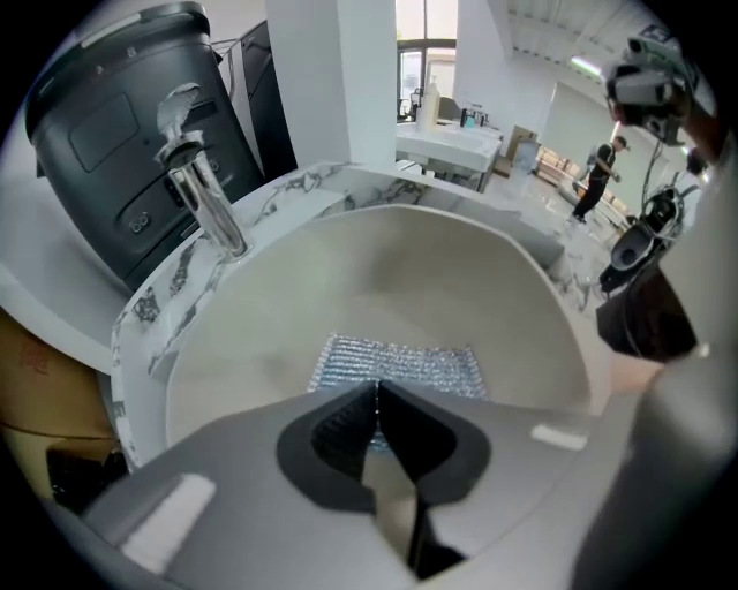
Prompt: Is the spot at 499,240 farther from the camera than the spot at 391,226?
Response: nope

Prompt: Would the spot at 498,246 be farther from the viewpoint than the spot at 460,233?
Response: nope

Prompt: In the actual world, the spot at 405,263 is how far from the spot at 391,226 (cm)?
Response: around 4.6 centimeters

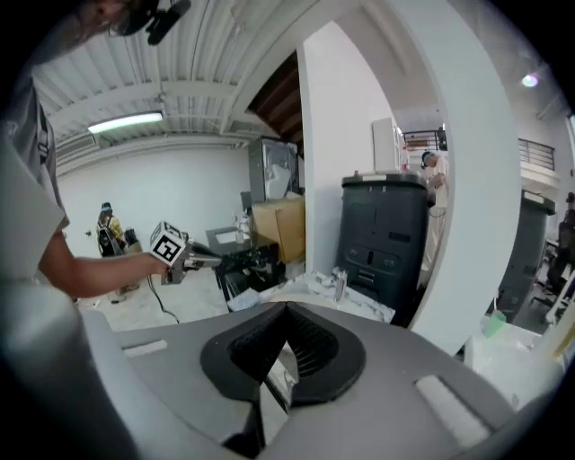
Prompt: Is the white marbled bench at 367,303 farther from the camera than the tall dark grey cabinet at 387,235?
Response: nope

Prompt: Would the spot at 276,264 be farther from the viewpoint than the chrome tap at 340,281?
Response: yep

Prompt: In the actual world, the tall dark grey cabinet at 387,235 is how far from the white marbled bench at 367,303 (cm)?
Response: around 40.3 centimeters

